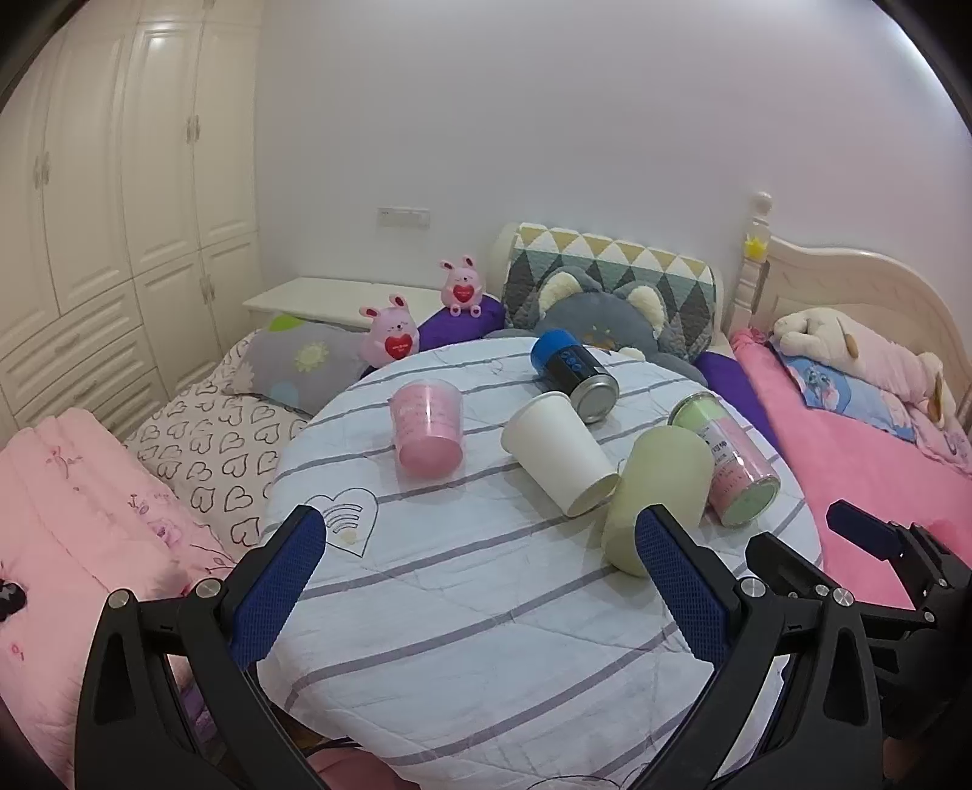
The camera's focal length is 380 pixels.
Would taping a card over the left half of the image leave the pale green cup seen at (669, 465) mostly uncovered? -> Yes
If the gripper were lined up over the pale green cup seen at (669, 465) but meant to reach the pink cup seen at (426, 409), which way should it shift in the image, left or right? -> Left
